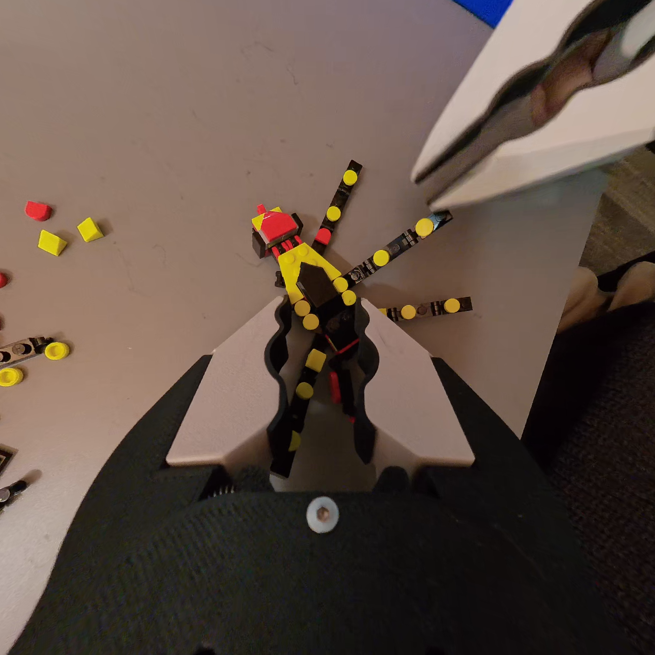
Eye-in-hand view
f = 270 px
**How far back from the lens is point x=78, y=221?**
13.4 cm.

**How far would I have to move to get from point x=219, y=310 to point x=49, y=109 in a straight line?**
About 12.9 cm.

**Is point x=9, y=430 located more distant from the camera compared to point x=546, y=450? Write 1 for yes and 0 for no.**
0

